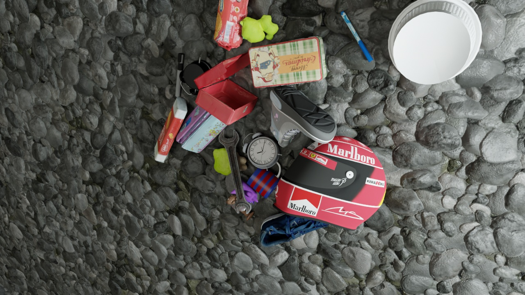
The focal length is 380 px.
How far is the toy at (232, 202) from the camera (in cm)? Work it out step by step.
Edge pixels: (228, 197), (251, 217)
Actual size ≈ 10.3 cm
Apparent size = √((251 - 228)² + (217 - 197)²) = 30 px
Depth = focal length · actual size / apparent size = 380 · 10.3 / 30 = 130.5 cm
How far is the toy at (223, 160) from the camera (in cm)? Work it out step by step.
Edge pixels: (219, 148), (224, 175)
Actual size ≈ 8.8 cm
Apparent size = √((224 - 219)² + (175 - 148)²) = 27 px
Depth = focal length · actual size / apparent size = 380 · 8.8 / 27 = 123.9 cm
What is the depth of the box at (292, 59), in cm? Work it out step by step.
Edge pixels: (250, 69), (325, 57)
Actual size ≈ 20.4 cm
Apparent size = √((325 - 250)² + (69 - 57)²) = 76 px
Depth = focal length · actual size / apparent size = 380 · 20.4 / 76 = 102.0 cm
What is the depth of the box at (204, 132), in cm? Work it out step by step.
Edge pixels: (212, 115), (186, 150)
Actual size ≈ 13.9 cm
Apparent size = √((212 - 186)² + (150 - 115)²) = 44 px
Depth = focal length · actual size / apparent size = 380 · 13.9 / 44 = 120.0 cm
